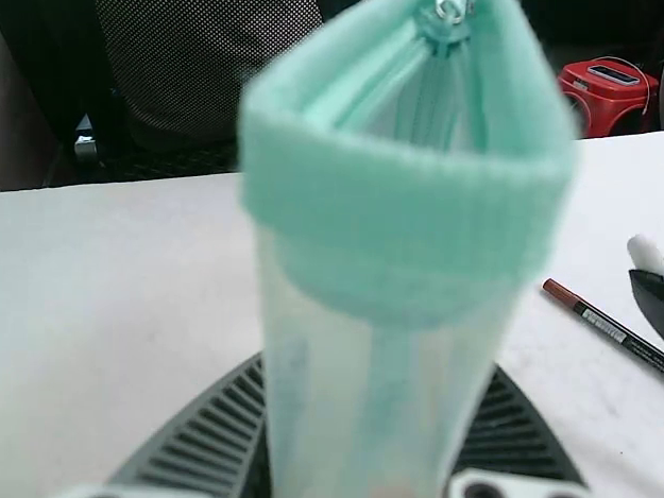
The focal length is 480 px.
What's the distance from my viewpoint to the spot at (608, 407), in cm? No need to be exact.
Somewhere near 25 cm.
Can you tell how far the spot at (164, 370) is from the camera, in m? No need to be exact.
0.27 m or so.
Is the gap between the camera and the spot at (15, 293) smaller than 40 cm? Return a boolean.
true
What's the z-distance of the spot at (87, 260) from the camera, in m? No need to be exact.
About 0.34 m from the camera.
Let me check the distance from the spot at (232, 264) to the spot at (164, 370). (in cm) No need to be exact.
Roughly 9 cm.
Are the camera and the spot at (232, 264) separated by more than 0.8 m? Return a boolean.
false
